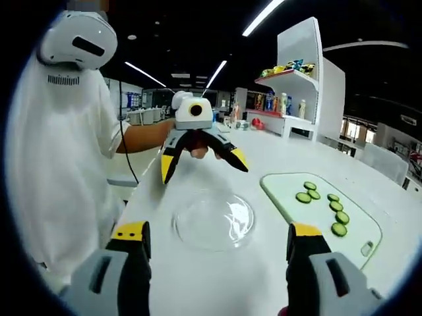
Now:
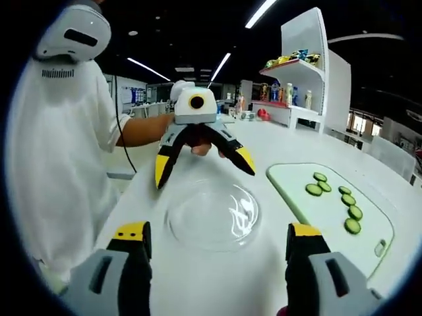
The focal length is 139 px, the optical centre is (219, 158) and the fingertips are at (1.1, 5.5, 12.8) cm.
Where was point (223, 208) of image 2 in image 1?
[221, 214]
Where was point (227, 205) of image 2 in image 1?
[224, 212]
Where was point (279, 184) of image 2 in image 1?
[272, 192]
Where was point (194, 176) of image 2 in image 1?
[193, 181]
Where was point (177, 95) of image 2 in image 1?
[177, 104]
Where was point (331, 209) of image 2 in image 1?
[319, 215]
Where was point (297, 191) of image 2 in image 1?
[287, 199]
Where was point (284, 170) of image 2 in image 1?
[277, 180]
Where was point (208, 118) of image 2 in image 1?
[205, 125]
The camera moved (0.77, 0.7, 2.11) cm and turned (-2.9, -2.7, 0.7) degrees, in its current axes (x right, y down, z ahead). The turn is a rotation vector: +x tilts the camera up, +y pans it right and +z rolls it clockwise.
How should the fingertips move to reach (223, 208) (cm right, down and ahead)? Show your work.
Same point in image 1: (221, 214)
Lens distortion: small
Corrected for the turn = (221, 214) rotated by (2.9, 2.7, -0.7) degrees = (228, 206)
Shift in x = 228 - 223 = 5 px, too small to triangulate
Estimated depth: about 16.8 cm
Right of the camera: about 0.5 cm
Down from the camera: about 6.4 cm
Offset = (right, down, depth) - fingertips = (0.5, 6.4, 16.8) - (1.1, 5.5, 12.8) = (-0.6, 0.9, 4.0) cm
Would closing now pinch that exact spot? no
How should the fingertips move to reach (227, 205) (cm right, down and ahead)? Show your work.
Same point in image 1: (224, 212)
Lens distortion: small
Corrected for the turn = (224, 212) rotated by (2.9, 2.7, -0.7) degrees = (231, 204)
Shift in x = 231 - 227 = 4 px, too small to triangulate
Estimated depth: about 17.4 cm
Right of the camera: about 1.0 cm
Down from the camera: about 6.2 cm
Offset = (right, down, depth) - fingertips = (1.0, 6.2, 17.4) - (1.1, 5.5, 12.8) = (-0.1, 0.7, 4.6) cm
Would closing now pinch that exact spot? no
